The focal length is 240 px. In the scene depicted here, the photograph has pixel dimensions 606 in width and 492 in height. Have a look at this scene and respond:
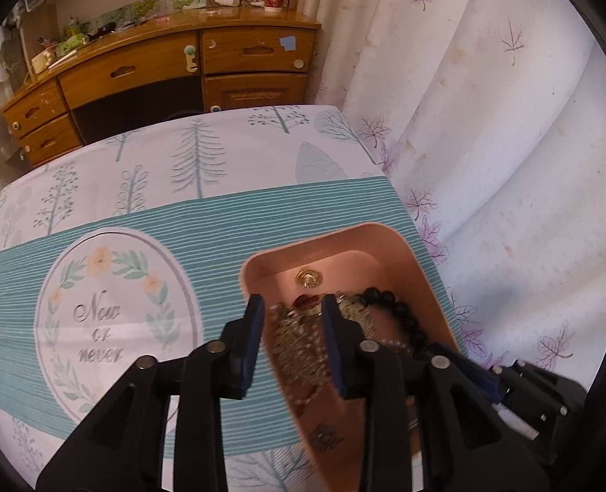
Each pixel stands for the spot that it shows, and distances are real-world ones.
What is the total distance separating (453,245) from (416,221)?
18.3 cm

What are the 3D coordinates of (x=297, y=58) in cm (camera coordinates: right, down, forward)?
(-1.3, -58.1, 57.7)

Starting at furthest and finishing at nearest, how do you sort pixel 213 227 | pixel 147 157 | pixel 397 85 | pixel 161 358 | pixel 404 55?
pixel 397 85, pixel 404 55, pixel 147 157, pixel 213 227, pixel 161 358

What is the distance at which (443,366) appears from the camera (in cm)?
6.4

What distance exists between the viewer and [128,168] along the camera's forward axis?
0.221 m

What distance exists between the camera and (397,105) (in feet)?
1.306

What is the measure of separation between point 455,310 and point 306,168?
0.335 metres

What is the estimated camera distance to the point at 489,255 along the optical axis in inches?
9.77

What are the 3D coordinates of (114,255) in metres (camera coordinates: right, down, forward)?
(-0.179, 0.011, 0.176)

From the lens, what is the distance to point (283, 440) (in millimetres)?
139

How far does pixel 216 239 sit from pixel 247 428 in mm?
163

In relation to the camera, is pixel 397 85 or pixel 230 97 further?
pixel 230 97

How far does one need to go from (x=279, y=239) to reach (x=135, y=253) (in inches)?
5.42

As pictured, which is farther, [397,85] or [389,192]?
[397,85]

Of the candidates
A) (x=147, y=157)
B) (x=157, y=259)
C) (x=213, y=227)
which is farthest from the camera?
(x=147, y=157)

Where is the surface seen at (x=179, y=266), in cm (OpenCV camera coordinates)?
(-10.6, 1.9, 18.7)

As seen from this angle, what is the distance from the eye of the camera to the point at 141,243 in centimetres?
18.8

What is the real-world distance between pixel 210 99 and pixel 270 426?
826 millimetres

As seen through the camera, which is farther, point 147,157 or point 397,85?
point 397,85

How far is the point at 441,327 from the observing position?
6.20 inches

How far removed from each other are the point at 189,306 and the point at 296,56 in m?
0.752

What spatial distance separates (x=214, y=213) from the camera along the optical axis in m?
0.217

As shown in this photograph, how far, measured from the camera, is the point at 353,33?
0.409 metres
